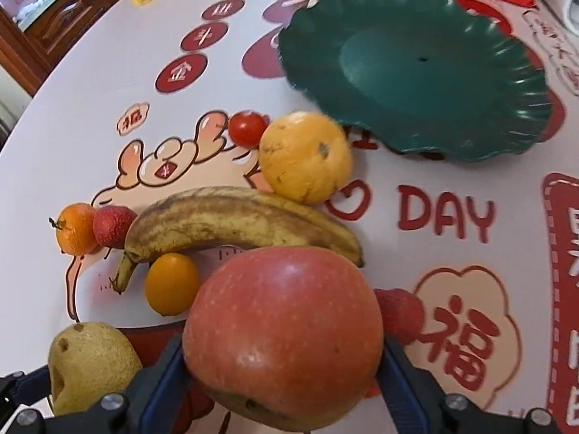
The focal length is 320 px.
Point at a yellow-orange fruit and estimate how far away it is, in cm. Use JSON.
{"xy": [306, 156], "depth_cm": 15.5}
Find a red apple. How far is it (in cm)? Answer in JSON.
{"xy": [282, 336], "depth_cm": 8.5}
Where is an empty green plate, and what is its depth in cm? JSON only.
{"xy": [416, 69], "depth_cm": 21.7}
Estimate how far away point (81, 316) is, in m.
0.201
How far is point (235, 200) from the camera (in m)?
0.168
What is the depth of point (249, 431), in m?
0.160
